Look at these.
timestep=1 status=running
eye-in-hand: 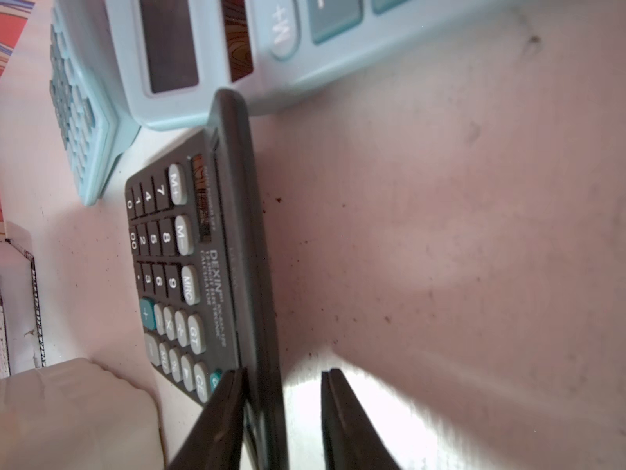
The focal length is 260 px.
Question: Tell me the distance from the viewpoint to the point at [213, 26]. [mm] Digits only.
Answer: 95

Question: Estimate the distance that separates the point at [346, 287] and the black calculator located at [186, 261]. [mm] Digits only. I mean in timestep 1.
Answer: 67

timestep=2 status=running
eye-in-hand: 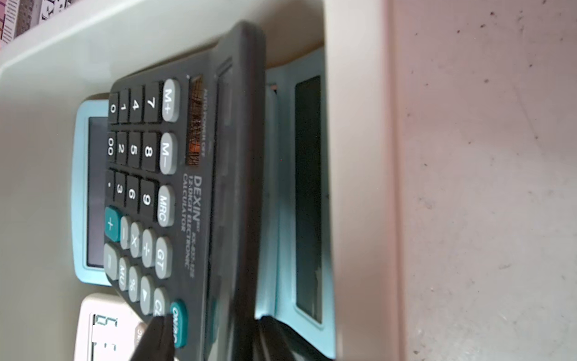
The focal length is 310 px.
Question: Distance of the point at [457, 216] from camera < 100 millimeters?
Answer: No

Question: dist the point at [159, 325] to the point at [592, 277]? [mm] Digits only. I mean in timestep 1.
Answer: 164

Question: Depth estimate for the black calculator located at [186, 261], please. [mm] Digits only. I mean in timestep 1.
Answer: 106

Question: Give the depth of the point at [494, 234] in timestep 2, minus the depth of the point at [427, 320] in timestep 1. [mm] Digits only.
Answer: 100

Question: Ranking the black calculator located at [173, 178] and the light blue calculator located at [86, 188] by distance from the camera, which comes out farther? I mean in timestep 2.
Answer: light blue calculator

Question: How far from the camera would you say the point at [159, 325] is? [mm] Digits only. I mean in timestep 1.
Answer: 131

